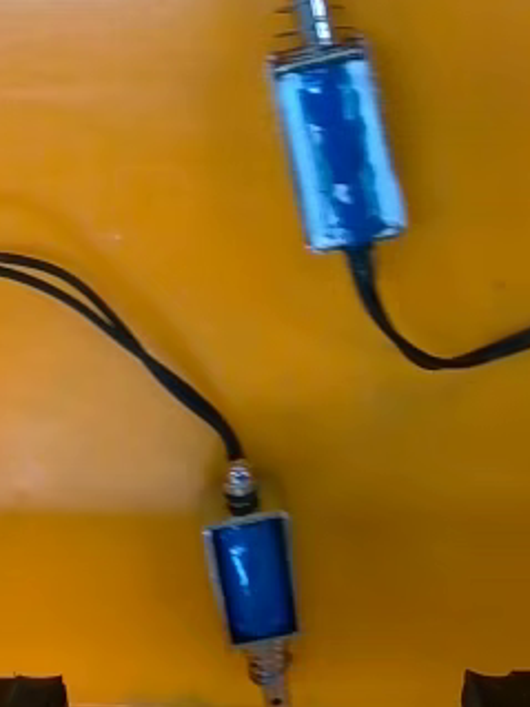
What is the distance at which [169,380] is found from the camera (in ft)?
0.524

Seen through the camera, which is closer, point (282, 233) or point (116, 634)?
point (282, 233)

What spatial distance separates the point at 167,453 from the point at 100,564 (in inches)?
1.17

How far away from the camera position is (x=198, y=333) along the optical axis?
15.7 cm

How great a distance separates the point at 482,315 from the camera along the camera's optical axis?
155 mm

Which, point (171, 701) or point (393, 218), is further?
point (171, 701)

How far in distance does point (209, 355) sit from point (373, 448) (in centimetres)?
3.6

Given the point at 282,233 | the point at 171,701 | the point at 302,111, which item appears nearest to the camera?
the point at 302,111

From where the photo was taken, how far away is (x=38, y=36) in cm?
13.5

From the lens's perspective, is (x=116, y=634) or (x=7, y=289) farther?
(x=116, y=634)

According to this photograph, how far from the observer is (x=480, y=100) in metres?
0.138

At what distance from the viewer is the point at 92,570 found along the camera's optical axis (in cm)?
18.0

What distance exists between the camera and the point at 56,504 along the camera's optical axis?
17.4 centimetres

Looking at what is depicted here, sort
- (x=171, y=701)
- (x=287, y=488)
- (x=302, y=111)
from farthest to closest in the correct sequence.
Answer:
(x=171, y=701), (x=287, y=488), (x=302, y=111)

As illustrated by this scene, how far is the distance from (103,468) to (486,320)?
0.254 feet

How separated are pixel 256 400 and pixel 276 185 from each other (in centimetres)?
4.1

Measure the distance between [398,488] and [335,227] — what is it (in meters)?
0.061

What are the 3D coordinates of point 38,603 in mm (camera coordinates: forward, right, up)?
(184, -47, -52)

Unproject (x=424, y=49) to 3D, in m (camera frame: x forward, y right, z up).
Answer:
(0.135, 0.025, 0.048)

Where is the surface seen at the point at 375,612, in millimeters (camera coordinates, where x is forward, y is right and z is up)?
(183, 23, -53)

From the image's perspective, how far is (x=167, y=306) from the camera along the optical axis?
155 millimetres

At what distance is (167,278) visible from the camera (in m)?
0.153
